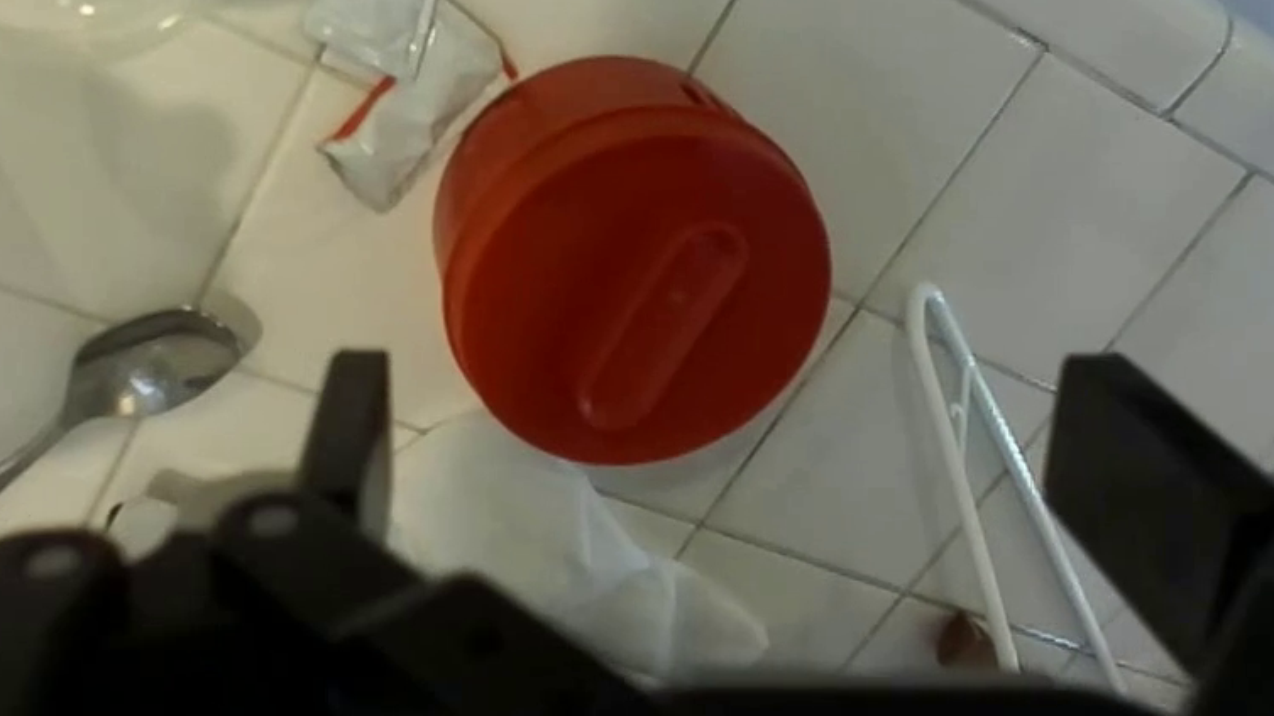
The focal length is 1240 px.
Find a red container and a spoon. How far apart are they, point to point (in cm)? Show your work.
Red container: pixel (628, 217), depth ≈ 35.5 cm
Spoon: pixel (161, 356), depth ≈ 39.9 cm
Difference in the image plane ≈ 15.2 cm
Depth difference = 39.9 − 35.5 = 4.4 cm
Straight-line distance = √(difference in the image plane² + depth difference²) = √(15.2² + 4.4²) = 15.8 cm
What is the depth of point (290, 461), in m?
0.454
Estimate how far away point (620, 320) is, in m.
0.362
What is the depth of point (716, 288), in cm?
36.2
